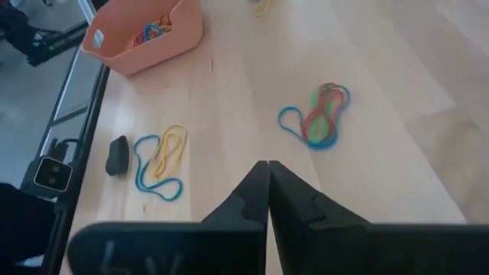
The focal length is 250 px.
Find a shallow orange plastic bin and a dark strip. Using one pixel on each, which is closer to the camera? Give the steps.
Shallow orange plastic bin: pixel (124, 15), depth ≈ 48.5 cm
Dark strip: pixel (58, 121), depth ≈ 217.9 cm
Compare the depths: 48.5 < 217.9
Closer to the camera: shallow orange plastic bin
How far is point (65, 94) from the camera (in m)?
2.40
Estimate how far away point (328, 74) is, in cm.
29.8
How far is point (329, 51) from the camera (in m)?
0.32
